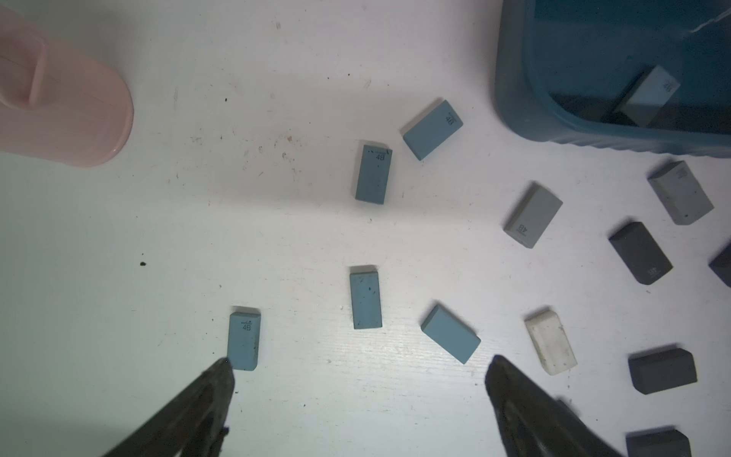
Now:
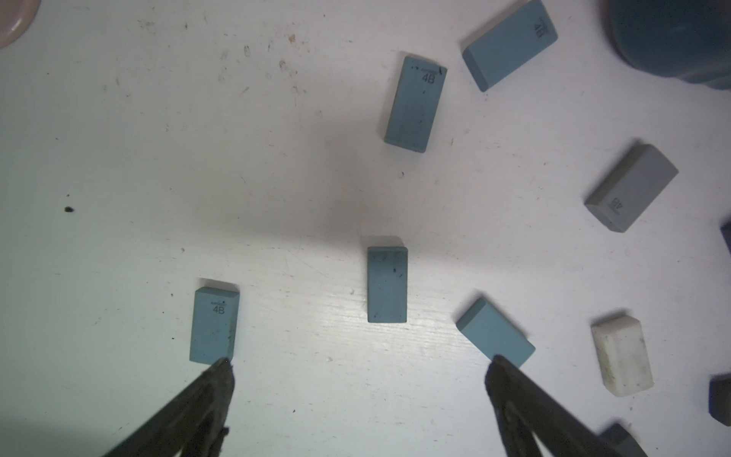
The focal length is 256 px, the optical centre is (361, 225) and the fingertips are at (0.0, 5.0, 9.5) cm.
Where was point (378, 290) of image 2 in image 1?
[359, 304]
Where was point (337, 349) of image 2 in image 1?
[334, 352]
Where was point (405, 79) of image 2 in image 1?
[365, 159]
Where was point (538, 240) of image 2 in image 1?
[474, 259]
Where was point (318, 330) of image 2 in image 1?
[319, 339]
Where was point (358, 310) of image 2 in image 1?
[347, 322]
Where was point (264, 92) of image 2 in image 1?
[273, 174]
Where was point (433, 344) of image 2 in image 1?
[405, 344]
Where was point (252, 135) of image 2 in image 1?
[265, 203]
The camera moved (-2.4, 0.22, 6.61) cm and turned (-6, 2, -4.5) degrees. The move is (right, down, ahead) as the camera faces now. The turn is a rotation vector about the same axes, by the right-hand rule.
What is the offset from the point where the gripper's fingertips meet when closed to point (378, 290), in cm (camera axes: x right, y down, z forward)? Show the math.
Same point in image 1: (359, 304)
Lens distortion: small
Without the rotation = (359, 304) rotated by (6, -2, 4.5) degrees = (345, 275)
Parallax in x = 345 - 378 = -33 px
Pixels from centre = 345 - 361 = -16 px
Depth = (focal length * move right - pixels from centre * move ahead) / parallax = (256 * (-2.4) - (-16) * 6.61) / (-33) = (-614.4 - (-105.76)) / (-33) = -508.64 / (-33) = 15.4 cm
Right of the camera ≈ 1.0 cm
Down from the camera ≈ 3.7 cm
Offset = (right, down, depth) - fingertips = (1.0, 3.7, 15.4) - (0.0, 5.0, 9.5) = (1.0, -1.3, 5.9) cm
Between the fingers? no
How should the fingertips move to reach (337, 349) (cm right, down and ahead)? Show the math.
Same point in image 1: (334, 352)
Lens distortion: small
Without the rotation = (334, 352) rotated by (6, -2, 4.5) degrees = (318, 318)
Parallax in y = 318 - 349 = -31 px
Pixels from centre = 318 - 225 = 93 px
Depth = (focal length * move down - pixels from centre * move ahead) / parallax = (256 * 0.22 - 93 * 6.61) / (-31) = (56.32 - 614.73) / (-31) = -558.41 / (-31) = 18.0 cm
Right of the camera ≈ -1.7 cm
Down from the camera ≈ 8.1 cm
Offset = (right, down, depth) - fingertips = (-1.7, 8.1, 18.0) - (0.0, 5.0, 9.5) = (-1.7, 3.1, 8.5) cm
Between the fingers? no
